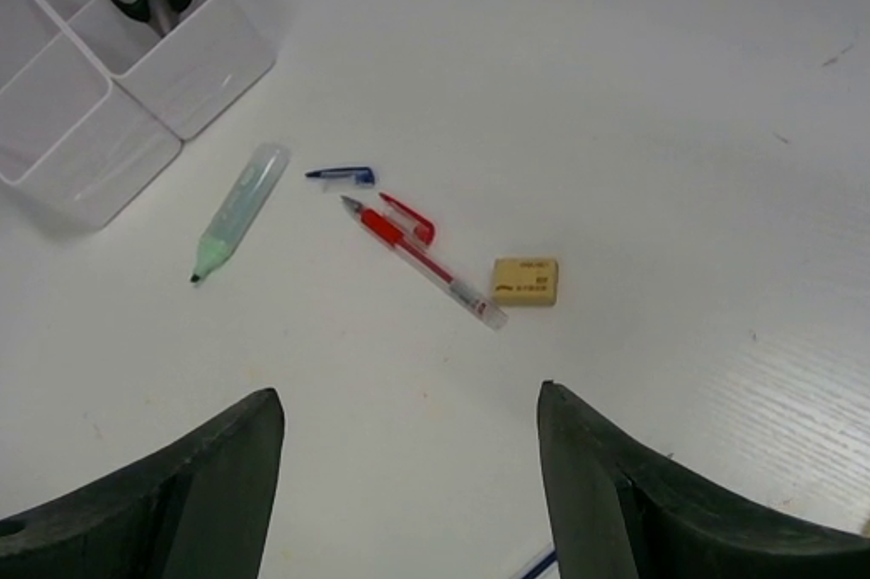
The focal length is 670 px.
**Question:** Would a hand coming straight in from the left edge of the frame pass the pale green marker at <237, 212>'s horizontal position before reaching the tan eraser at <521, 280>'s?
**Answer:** yes

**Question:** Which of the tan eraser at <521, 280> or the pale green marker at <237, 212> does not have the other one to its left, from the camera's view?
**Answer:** the pale green marker

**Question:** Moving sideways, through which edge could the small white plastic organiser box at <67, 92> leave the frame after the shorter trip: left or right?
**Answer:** left

